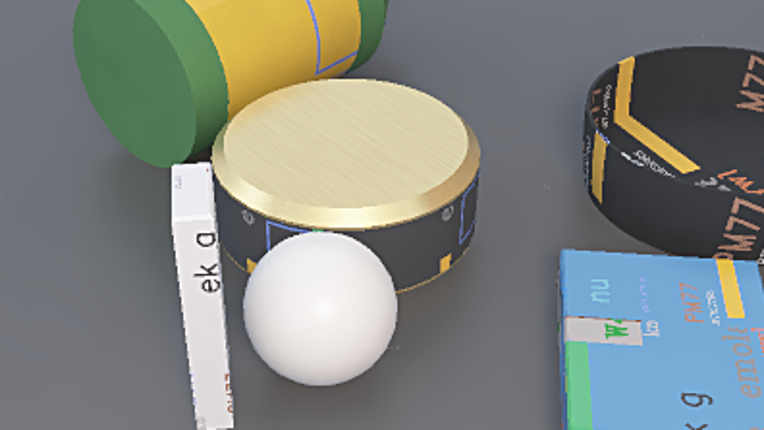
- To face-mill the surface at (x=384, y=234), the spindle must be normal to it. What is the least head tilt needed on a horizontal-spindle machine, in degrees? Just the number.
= 1
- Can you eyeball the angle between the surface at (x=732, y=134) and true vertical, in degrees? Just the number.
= 90
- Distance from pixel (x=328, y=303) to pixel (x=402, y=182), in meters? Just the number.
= 0.062
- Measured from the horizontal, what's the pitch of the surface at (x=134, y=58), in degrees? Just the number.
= 90
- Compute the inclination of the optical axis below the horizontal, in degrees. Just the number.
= 35
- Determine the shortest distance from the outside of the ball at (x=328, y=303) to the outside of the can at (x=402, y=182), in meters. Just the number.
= 0.004
